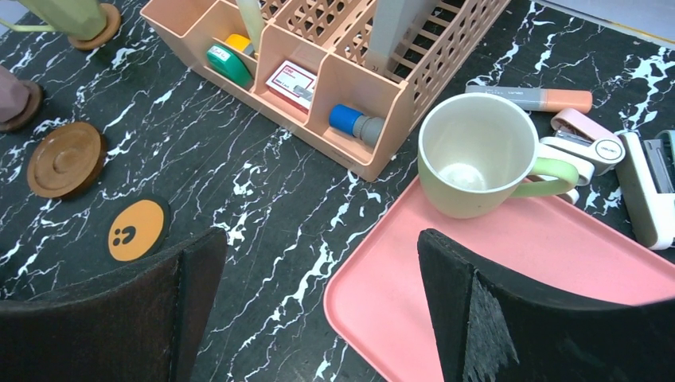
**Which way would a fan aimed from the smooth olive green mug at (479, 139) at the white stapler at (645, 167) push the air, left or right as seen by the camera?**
right

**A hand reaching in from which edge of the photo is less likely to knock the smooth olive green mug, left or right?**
left

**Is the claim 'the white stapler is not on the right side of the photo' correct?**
no

